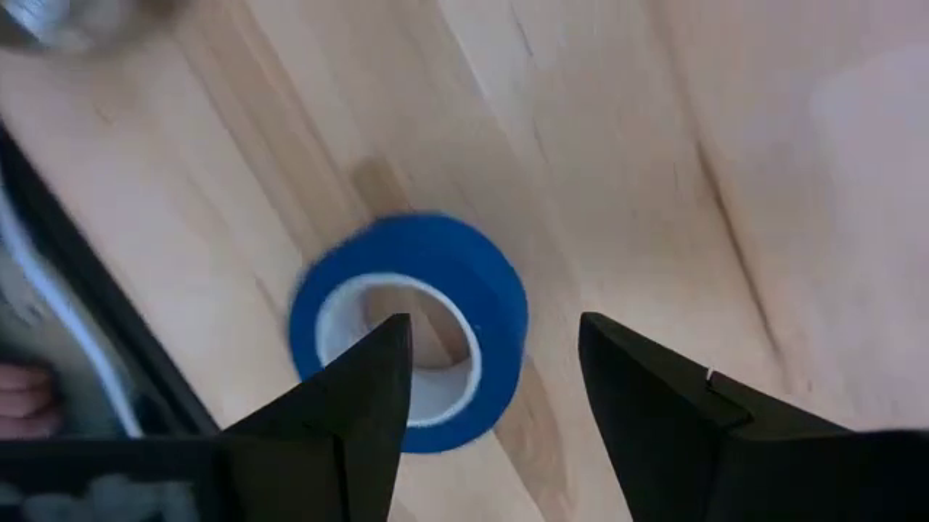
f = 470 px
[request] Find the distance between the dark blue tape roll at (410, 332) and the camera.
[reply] 9.7 cm.
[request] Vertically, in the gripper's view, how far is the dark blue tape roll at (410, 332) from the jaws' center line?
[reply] 0.8 cm up.
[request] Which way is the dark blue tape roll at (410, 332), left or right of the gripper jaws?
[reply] Left.
